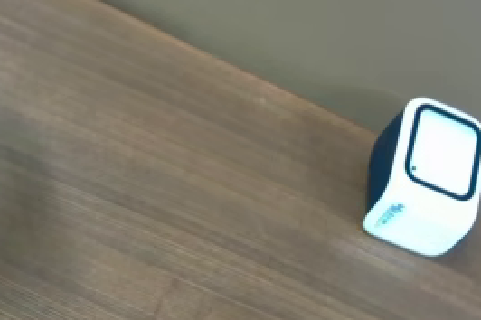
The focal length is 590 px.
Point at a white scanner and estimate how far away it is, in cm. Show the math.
Position in the image: (429, 154)
Edges: (410, 250), (440, 103)
Size in the image = √((440 - 410)² + (250 - 103)²) = 150 px
Real size ≈ 14.2 cm
Distance = focal length · real size / size in the image = 590 · 14.2 / 150 = 55.9 cm
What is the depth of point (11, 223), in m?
0.463
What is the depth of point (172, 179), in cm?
53.2
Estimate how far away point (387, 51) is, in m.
0.593
